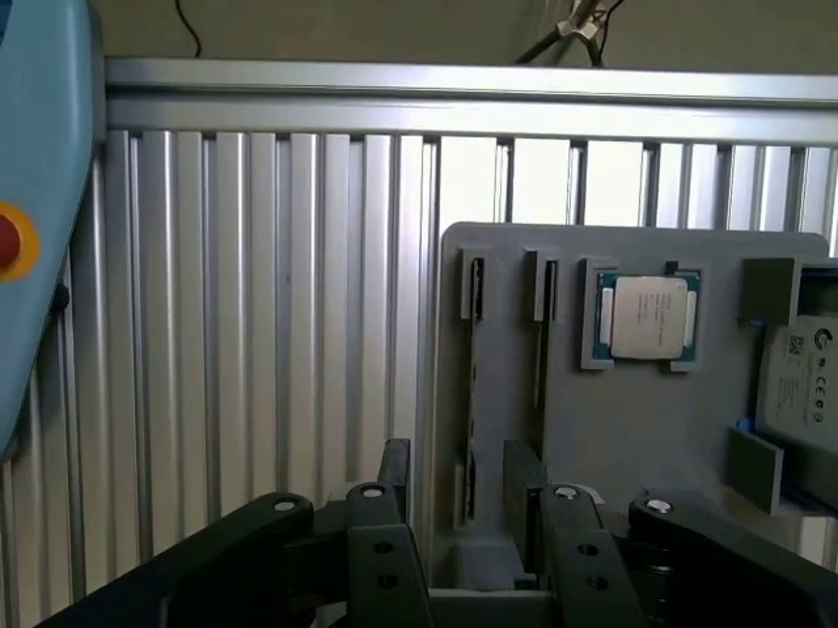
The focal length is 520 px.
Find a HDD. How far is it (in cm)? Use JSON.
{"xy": [799, 380], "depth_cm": 24.6}
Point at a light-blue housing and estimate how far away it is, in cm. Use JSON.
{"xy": [33, 157], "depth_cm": 23.7}
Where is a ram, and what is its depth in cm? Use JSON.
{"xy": [540, 355], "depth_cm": 26.8}
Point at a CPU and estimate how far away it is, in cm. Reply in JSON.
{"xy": [644, 315], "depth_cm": 26.4}
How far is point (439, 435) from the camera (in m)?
0.289
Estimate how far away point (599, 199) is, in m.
0.281
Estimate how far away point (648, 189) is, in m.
0.283
